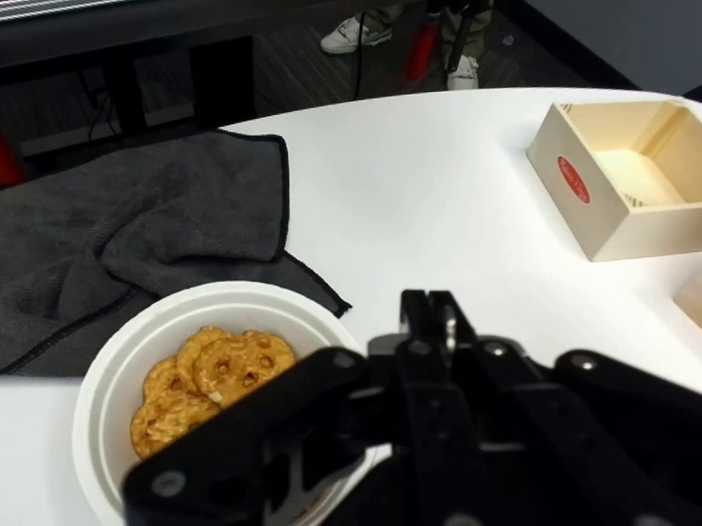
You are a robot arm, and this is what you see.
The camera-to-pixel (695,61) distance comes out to 1.629 m.
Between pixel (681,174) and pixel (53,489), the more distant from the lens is pixel (681,174).
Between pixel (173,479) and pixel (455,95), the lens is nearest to pixel (173,479).
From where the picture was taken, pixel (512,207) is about 0.474 m away.
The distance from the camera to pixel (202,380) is 0.295 m.
